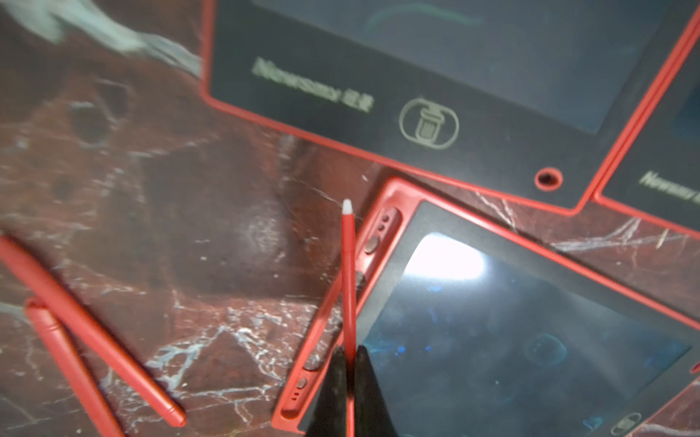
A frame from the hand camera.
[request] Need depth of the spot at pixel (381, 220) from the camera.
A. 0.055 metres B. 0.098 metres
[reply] B
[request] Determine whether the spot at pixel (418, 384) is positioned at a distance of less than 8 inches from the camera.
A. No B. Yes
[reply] B
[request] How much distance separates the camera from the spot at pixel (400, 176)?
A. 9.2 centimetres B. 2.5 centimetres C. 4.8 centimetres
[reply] A
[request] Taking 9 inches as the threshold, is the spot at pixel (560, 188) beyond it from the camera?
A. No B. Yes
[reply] A
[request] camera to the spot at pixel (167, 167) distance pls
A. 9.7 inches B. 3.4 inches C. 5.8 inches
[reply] B
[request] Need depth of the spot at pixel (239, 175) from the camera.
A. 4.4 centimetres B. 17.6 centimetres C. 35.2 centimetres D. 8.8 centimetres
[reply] D
